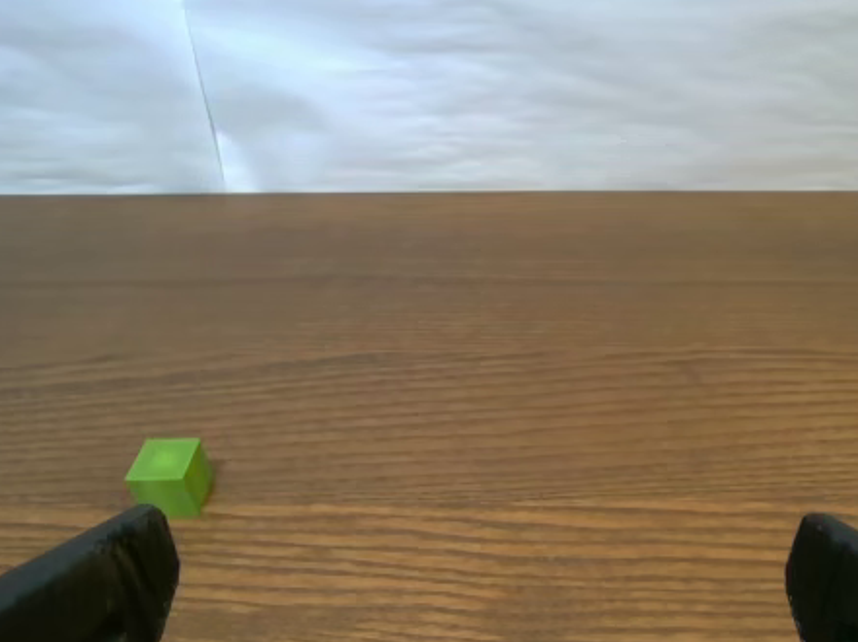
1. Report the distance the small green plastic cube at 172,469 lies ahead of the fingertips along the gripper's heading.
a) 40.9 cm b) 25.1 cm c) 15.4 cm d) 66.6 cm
c)
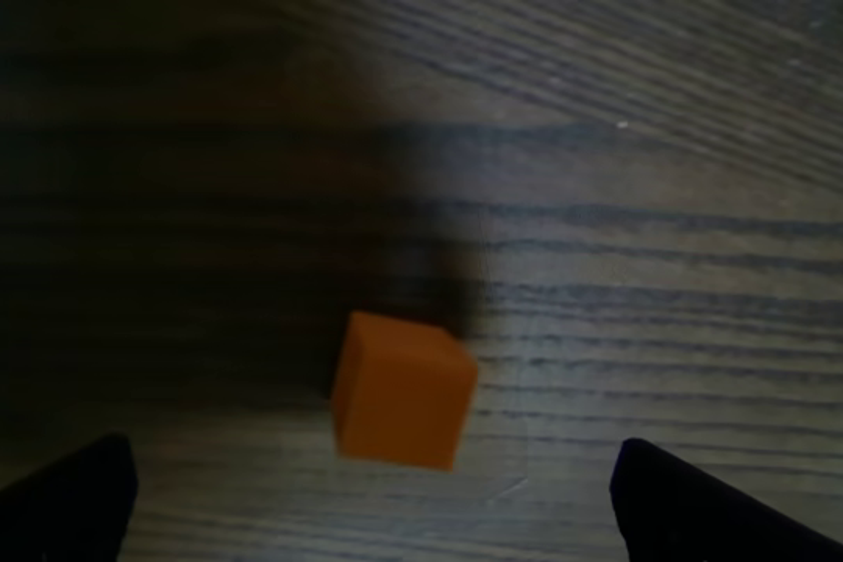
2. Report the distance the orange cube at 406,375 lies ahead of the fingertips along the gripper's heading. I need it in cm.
1.5 cm
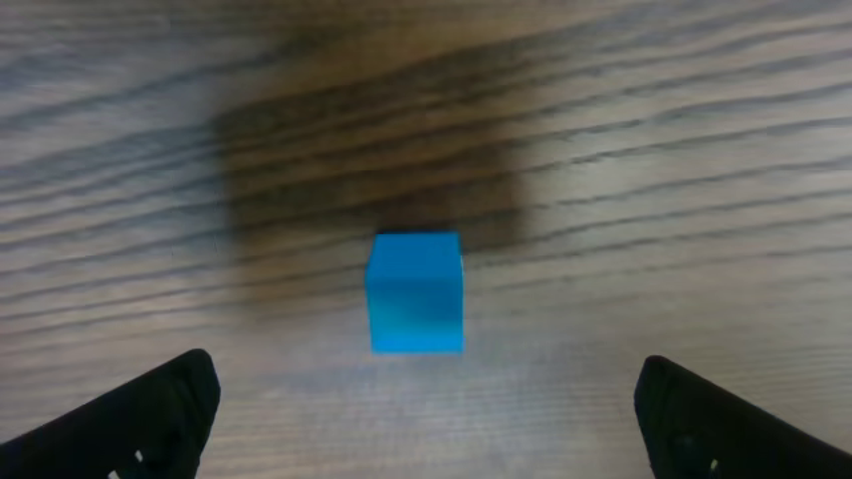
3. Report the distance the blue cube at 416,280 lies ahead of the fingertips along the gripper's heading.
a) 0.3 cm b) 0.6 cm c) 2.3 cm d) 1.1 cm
c)
